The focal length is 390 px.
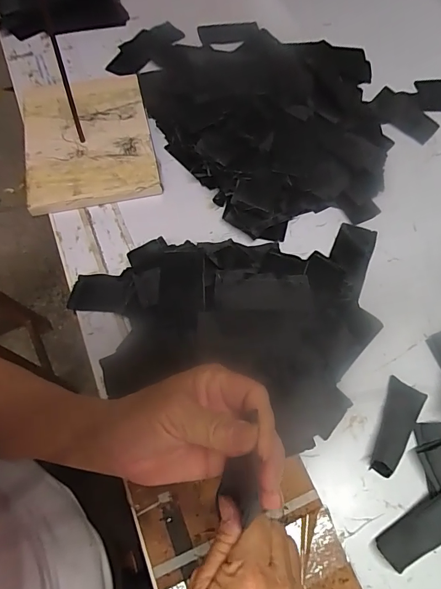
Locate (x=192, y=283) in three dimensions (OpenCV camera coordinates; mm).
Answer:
(-33, -13, 483)

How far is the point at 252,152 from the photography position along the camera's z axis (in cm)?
53.7

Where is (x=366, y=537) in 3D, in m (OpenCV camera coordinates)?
(0.151, 0.250, 0.385)

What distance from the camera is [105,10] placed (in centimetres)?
79.4

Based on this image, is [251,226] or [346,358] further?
[251,226]

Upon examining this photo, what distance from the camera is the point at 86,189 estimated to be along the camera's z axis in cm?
56.7

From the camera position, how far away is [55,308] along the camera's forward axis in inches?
53.33

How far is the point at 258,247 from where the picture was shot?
1.790 ft

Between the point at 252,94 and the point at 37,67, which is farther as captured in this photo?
the point at 37,67

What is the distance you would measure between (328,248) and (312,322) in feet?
0.432

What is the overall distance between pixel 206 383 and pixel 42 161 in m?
0.513

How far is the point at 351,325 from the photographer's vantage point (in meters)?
0.466

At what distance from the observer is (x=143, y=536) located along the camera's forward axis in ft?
1.244

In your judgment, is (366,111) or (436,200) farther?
(366,111)

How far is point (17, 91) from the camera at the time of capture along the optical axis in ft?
2.218

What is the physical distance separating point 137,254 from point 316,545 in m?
0.393

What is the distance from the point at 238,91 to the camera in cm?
57.3

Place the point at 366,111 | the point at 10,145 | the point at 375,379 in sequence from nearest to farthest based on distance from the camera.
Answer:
1. the point at 375,379
2. the point at 366,111
3. the point at 10,145

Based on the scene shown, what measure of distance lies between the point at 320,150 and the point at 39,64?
1.816 ft

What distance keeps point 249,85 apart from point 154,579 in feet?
2.065

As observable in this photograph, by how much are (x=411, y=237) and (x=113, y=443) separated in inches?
19.76

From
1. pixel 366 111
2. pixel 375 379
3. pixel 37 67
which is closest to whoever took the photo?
pixel 375 379

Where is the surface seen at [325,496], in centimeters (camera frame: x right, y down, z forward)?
(11.1, 21.4, 40.0)
